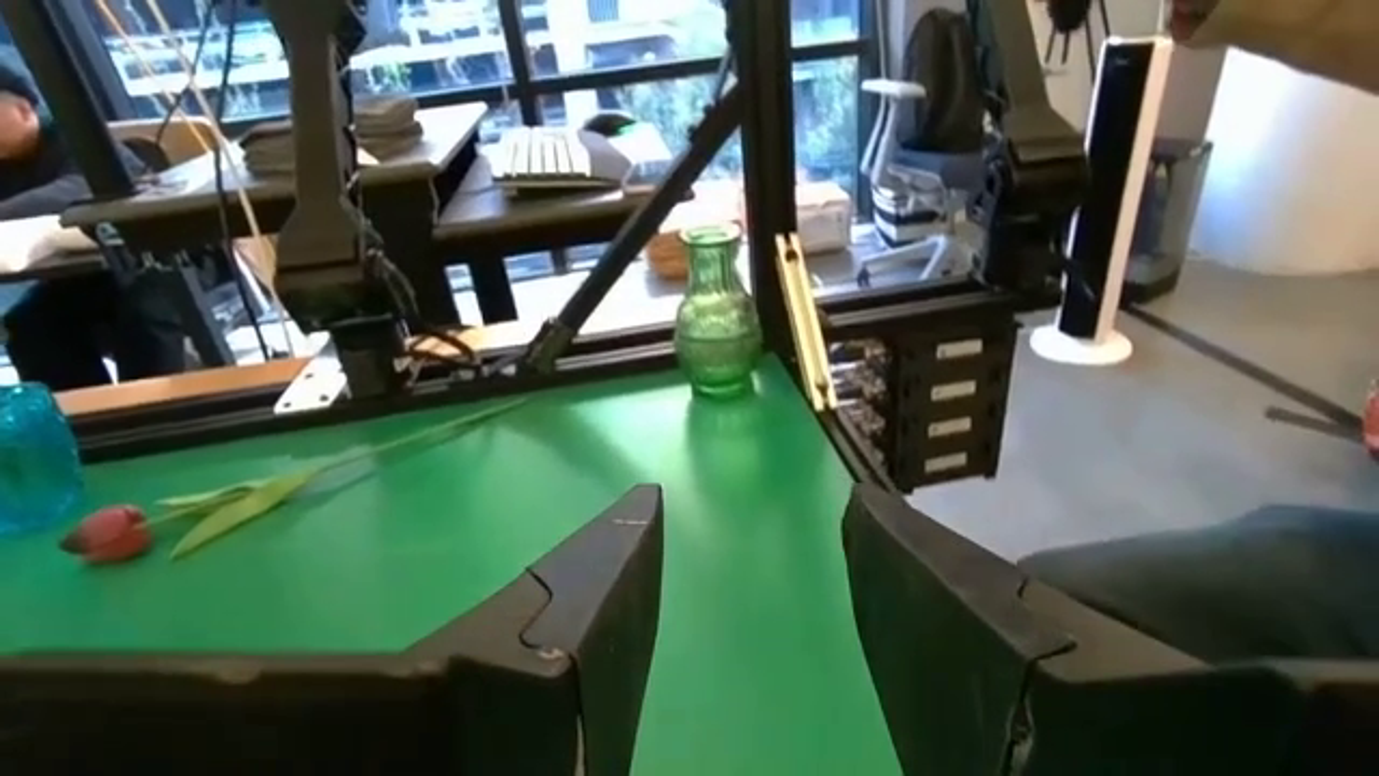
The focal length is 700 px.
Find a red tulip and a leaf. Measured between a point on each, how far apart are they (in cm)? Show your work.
Red tulip: at (113, 537), depth ~ 45.8 cm
Leaf: at (274, 492), depth ~ 51.2 cm
Difference in the image plane ~ 7.8 cm
Depth difference = 51.2 - 45.8 = 5.4 cm
Distance = sqrt(difference in the image plane**2 + depth difference**2) = sqrt(7.8**2 + 5.4**2) = 9.5 cm
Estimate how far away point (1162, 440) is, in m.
1.799
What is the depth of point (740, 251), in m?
0.561
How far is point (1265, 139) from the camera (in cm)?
250.1
